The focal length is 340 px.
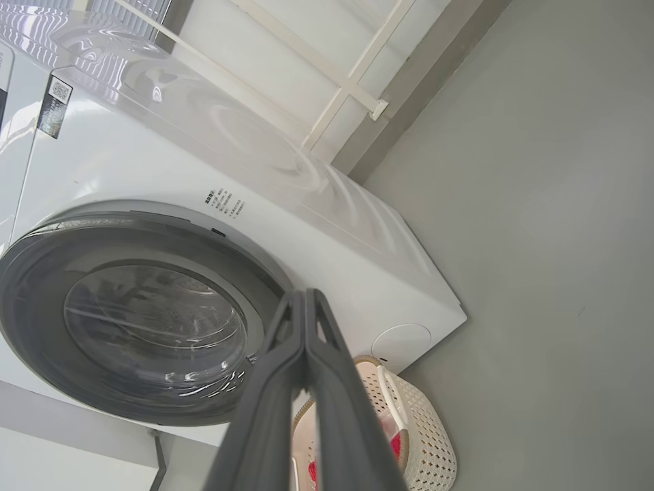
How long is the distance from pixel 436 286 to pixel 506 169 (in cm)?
34.2

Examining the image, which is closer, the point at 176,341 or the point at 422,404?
the point at 422,404

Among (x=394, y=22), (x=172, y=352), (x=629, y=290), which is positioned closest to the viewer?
(x=629, y=290)

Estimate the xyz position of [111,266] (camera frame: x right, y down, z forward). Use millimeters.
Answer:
(-302, 29, 438)

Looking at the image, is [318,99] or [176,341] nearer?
[176,341]

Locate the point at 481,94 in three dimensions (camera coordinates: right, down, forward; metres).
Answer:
(0.415, -0.407, 0.976)

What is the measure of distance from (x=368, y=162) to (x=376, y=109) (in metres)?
0.203

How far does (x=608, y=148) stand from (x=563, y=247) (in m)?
0.181

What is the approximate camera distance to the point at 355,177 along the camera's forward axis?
1309mm

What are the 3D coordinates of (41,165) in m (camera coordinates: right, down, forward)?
(-0.357, -0.102, 0.387)

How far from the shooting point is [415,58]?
1.304 meters

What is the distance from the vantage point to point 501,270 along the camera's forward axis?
2.116 feet

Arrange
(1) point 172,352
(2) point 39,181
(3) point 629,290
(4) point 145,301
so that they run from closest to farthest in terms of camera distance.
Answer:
(2) point 39,181 → (3) point 629,290 → (4) point 145,301 → (1) point 172,352

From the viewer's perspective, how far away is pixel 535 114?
0.766 metres

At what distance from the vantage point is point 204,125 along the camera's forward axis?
515mm

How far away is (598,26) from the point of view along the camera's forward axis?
0.729 metres

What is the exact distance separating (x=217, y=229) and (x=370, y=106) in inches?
41.59

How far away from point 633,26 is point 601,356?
61.4 centimetres

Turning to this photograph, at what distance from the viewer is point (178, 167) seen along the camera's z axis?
41.4 centimetres

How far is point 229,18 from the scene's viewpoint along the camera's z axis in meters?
1.205

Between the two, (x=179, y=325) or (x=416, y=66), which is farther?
(x=416, y=66)

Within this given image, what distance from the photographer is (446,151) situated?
0.985 m

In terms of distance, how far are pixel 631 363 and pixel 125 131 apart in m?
0.674
